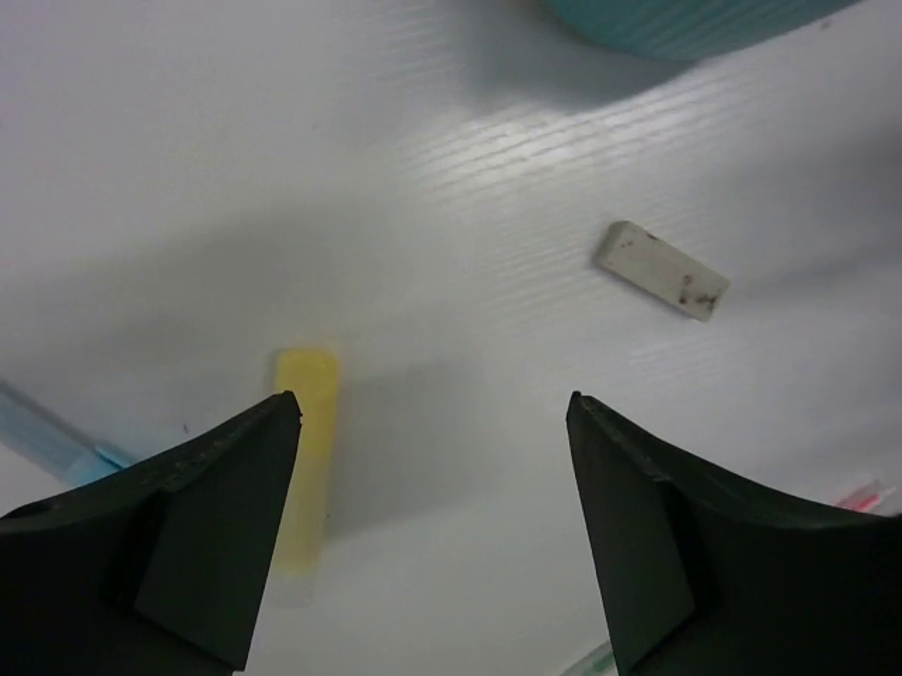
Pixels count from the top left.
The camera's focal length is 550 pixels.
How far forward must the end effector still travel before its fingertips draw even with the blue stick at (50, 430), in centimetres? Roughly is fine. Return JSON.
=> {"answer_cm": 3}
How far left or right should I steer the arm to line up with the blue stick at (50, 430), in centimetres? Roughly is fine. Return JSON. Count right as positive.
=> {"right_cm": -15}
